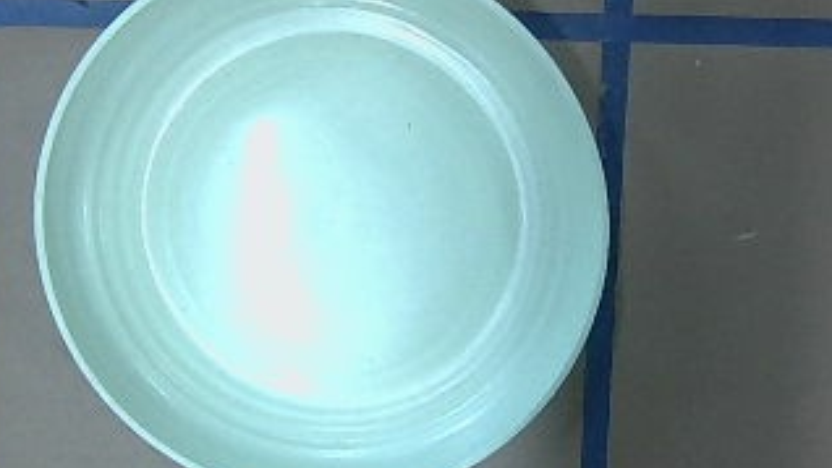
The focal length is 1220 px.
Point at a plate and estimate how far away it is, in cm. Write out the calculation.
Pixel: (323, 184)
Edges: (35, 222), (605, 222)
Size in pixels = 605 − 35 = 570 px
Physical size ≈ 19.5 cm
Depth = focal length × physical size ÷ size in pixels = 1220 × 19.5 ÷ 570 = 41.7 cm
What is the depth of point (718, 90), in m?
0.43
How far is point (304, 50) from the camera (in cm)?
42.5
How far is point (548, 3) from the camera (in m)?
0.42
